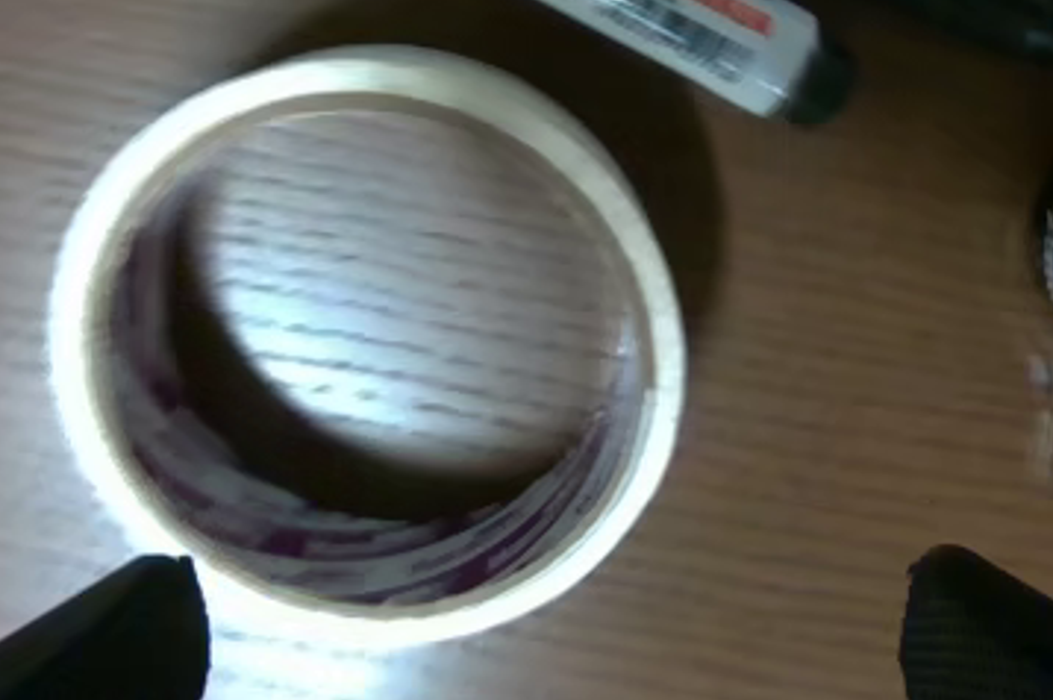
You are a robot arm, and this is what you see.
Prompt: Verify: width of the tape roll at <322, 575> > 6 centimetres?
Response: yes

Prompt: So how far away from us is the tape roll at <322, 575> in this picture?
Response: 15.3 centimetres

